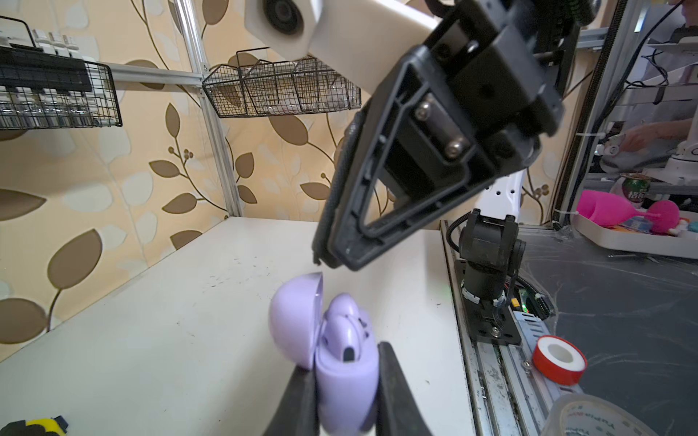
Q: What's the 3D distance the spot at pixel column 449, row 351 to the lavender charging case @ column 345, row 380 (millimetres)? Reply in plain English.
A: approx 348 mm
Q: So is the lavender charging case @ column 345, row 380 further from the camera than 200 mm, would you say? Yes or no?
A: no
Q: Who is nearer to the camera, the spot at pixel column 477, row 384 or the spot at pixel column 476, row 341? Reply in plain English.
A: The spot at pixel column 477, row 384 is nearer.
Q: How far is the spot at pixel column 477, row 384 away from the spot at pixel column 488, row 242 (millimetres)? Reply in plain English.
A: I get 179 mm.
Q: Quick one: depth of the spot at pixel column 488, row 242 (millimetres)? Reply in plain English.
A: 362 mm.
